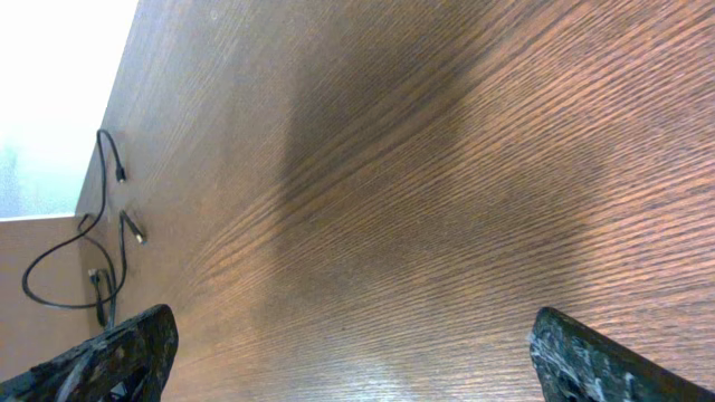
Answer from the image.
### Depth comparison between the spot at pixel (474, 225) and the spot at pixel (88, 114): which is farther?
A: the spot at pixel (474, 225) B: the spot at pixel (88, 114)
B: the spot at pixel (88, 114)

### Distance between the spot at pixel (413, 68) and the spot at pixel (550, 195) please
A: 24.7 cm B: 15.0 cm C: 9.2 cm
C: 9.2 cm

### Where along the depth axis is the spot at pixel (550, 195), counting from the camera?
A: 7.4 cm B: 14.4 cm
B: 14.4 cm

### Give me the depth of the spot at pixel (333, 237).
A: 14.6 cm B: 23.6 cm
B: 23.6 cm

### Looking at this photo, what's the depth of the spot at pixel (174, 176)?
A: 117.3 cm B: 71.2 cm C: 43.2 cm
C: 43.2 cm

